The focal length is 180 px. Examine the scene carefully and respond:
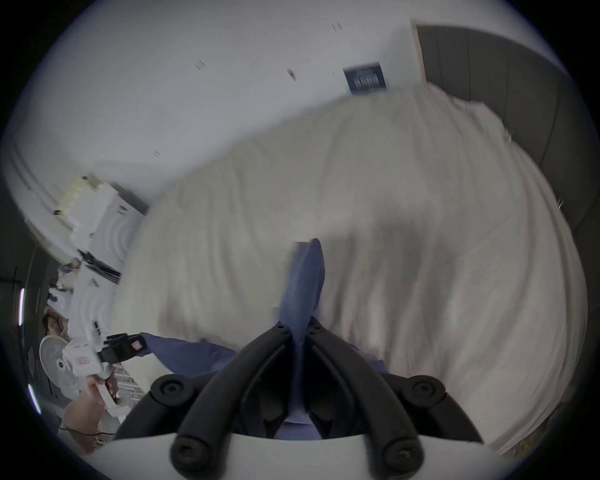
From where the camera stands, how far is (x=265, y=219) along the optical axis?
0.388 meters

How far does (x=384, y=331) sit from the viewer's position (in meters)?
0.195

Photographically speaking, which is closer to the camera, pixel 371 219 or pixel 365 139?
pixel 371 219

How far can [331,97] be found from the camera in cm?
64.9

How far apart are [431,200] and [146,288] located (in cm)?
93.3

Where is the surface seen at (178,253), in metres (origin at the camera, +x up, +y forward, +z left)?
(-0.046, 0.506, 0.407)

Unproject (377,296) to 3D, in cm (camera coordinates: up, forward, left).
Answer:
(-7.7, 21.8, -10.5)

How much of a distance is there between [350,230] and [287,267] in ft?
0.404

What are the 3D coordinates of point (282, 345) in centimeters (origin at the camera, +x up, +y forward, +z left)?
(-5.1, 7.6, 0.9)

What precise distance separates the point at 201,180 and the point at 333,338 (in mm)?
899

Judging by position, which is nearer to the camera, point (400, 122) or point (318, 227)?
point (318, 227)

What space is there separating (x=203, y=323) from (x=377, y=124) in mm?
661

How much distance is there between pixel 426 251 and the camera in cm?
21.0

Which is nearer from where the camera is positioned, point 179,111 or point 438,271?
point 438,271

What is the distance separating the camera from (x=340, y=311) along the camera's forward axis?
23.3 cm

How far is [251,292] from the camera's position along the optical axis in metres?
0.313

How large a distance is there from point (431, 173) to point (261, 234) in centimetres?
36.1

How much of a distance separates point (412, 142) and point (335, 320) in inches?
15.55

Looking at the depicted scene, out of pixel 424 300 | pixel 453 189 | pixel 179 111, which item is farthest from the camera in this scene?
pixel 179 111

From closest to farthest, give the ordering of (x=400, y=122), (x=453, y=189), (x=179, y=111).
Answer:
1. (x=453, y=189)
2. (x=400, y=122)
3. (x=179, y=111)

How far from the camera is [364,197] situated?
0.980ft

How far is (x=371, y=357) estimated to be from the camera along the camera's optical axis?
186 millimetres

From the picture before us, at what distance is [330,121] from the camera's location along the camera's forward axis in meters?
0.507
